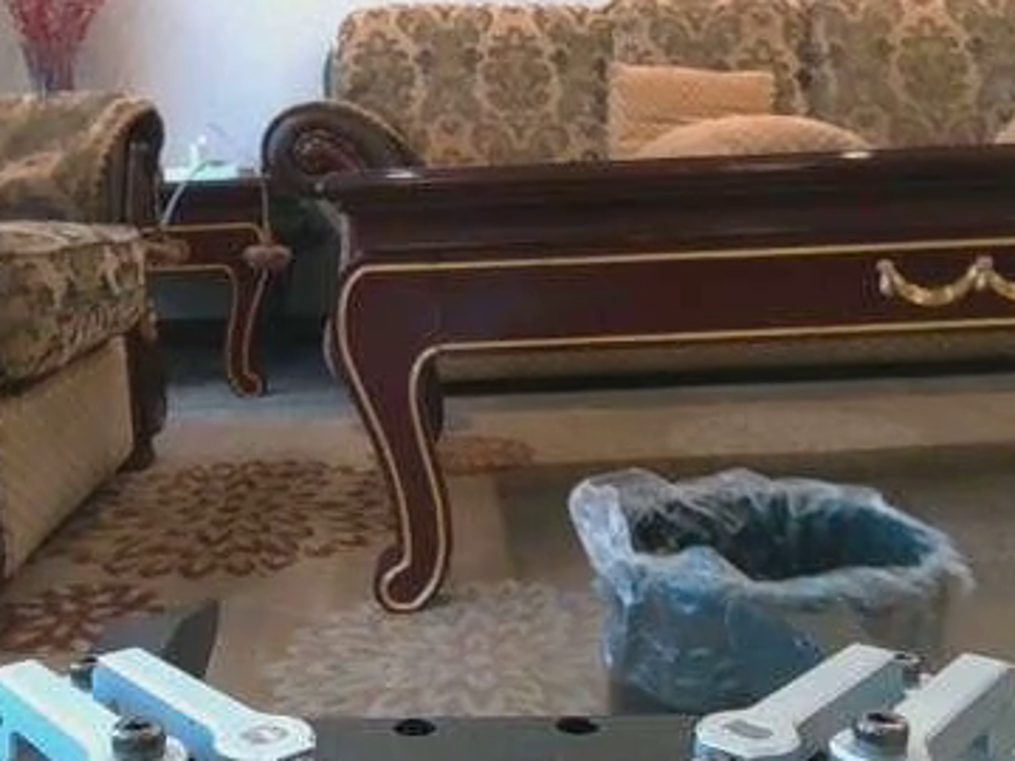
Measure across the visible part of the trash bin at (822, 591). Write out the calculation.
Actual size: about 22.1 cm
Endpoints: (599, 591), (968, 591)
Apparent size = 968 - 599 = 369 px
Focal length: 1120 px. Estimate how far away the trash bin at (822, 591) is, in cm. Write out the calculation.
Distance = focal length * actual size / apparent size = 1120 * 22.1 / 369 = 67.1 cm
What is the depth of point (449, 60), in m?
2.98
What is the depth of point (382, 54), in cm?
298.3
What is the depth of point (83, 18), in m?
3.15
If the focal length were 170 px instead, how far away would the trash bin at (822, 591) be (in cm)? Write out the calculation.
Distance = focal length * actual size / apparent size = 170 * 22.1 / 369 = 10.2 cm
